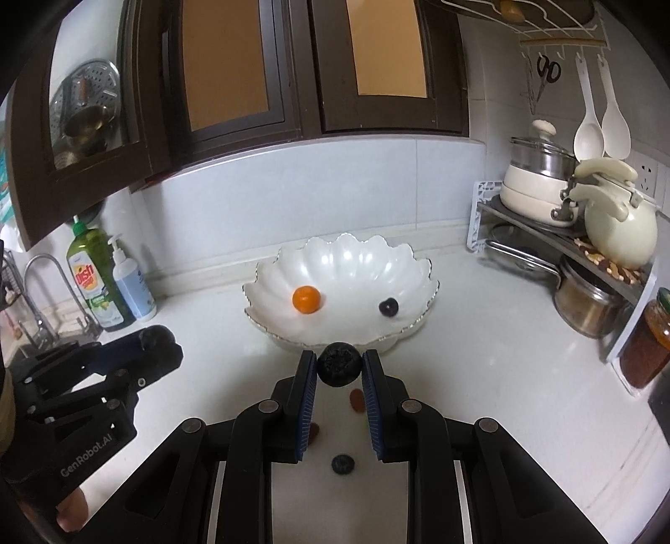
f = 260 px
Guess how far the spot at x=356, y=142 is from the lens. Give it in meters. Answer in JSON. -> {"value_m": 0.422}
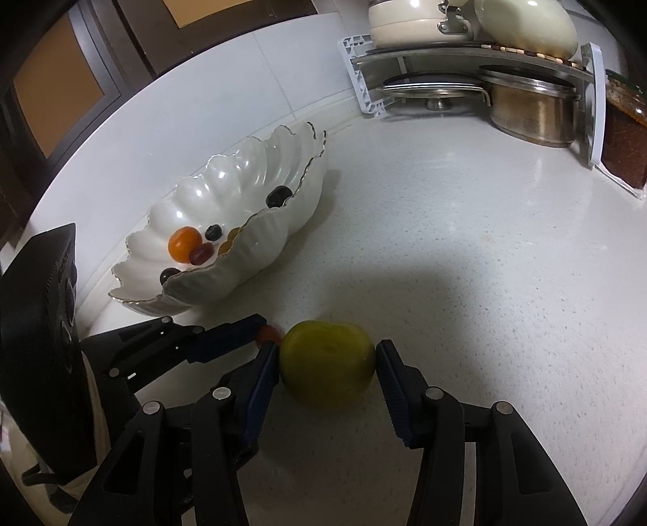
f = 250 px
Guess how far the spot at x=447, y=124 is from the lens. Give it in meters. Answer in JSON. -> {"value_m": 0.300}
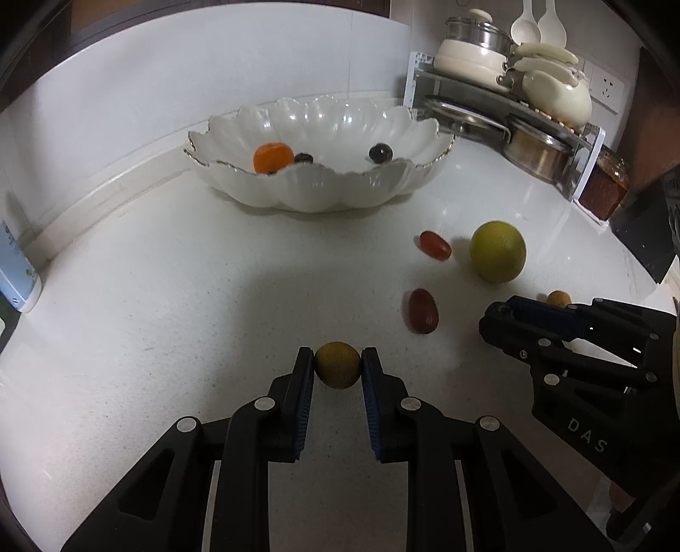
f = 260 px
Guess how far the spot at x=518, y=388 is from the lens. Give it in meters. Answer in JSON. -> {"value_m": 0.131}
